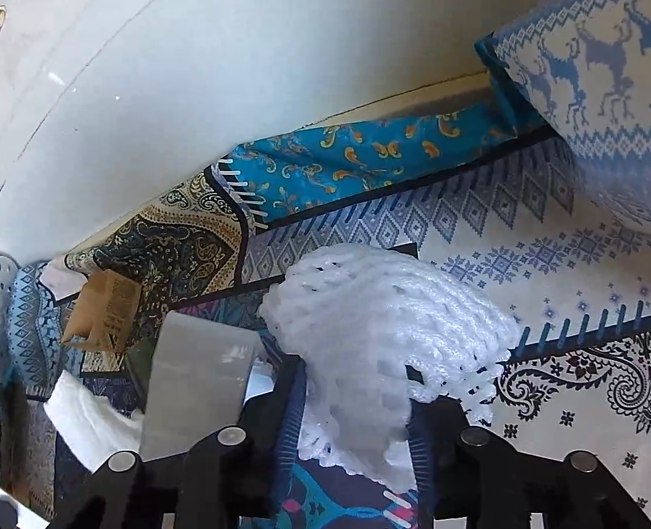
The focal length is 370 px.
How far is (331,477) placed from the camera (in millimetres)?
158

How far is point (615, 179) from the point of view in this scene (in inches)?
3.13

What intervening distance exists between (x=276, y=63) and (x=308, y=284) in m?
0.130

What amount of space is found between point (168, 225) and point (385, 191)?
17.5 centimetres

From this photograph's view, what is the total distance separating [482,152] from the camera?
6.67 inches

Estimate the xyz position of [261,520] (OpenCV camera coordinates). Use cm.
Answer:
(-3.7, 13.9, 16.2)

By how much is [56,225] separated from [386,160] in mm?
357

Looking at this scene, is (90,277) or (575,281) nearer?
(575,281)

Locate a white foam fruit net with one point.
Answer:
(388, 335)

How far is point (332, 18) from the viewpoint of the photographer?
155 mm

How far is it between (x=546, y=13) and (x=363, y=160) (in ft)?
0.404

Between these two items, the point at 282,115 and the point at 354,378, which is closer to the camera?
the point at 354,378

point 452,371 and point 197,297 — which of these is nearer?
point 452,371

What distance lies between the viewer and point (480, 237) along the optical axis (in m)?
0.178

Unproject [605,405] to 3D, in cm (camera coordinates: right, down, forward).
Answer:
(11.7, 5.9, 11.2)

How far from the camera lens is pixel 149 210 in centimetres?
26.8

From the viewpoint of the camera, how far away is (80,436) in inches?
5.57

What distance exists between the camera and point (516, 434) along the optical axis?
12.8 centimetres
